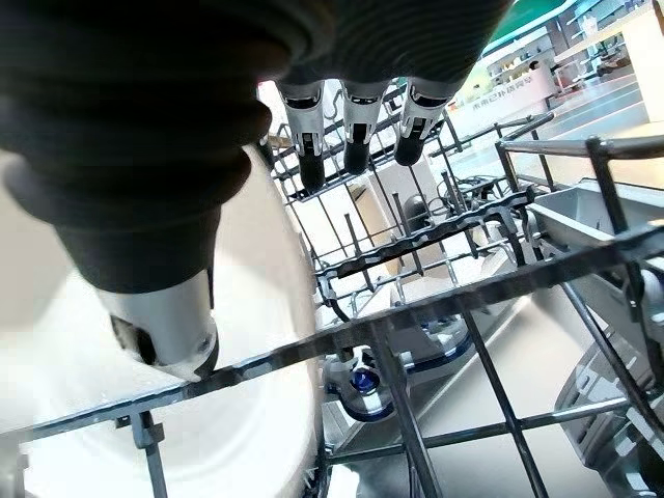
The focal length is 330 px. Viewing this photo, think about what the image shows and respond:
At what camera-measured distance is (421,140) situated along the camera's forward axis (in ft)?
0.531

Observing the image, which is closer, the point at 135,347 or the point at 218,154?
the point at 218,154

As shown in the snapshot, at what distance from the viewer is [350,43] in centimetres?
6.8

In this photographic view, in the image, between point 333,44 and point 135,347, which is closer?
point 333,44

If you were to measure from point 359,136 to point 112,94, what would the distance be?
148 millimetres

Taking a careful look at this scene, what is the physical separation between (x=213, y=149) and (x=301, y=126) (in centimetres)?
11.1

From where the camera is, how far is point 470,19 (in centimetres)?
6.5

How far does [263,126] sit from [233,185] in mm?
12

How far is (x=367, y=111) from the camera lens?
154 mm

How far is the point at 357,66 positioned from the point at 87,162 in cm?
5.9

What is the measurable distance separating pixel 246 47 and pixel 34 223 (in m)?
0.179

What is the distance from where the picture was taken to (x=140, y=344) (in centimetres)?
8.5

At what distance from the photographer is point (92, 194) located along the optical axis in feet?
0.169

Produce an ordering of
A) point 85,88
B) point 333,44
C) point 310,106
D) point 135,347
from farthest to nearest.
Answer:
point 310,106, point 135,347, point 333,44, point 85,88

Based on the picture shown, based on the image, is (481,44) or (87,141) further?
(481,44)

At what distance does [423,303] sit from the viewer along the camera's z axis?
0.338ft

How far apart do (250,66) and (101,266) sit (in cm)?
4.9

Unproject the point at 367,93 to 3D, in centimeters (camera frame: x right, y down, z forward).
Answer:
(2.0, -6.6, 12.8)

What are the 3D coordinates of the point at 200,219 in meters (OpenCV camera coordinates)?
(-0.024, -0.009, 0.065)

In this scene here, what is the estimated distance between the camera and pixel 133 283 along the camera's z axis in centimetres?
7.1

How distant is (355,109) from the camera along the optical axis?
6.00 inches

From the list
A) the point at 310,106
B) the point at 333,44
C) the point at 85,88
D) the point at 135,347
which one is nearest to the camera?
the point at 85,88

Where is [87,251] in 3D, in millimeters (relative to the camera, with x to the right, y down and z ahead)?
(-45, -2, 64)
